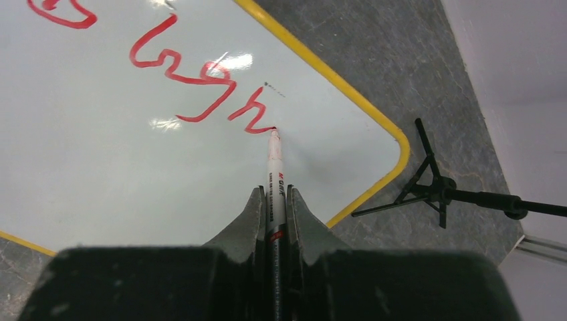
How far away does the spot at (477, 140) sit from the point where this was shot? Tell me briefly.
The spot at (477, 140) has a depth from the camera of 0.513 meters.
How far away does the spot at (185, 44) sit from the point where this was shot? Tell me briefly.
The spot at (185, 44) has a depth from the camera of 0.158 meters.
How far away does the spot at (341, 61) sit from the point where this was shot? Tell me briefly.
The spot at (341, 61) has a depth from the camera of 0.399 meters.
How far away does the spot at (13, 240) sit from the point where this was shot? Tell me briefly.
The spot at (13, 240) has a depth from the camera of 0.249 meters.
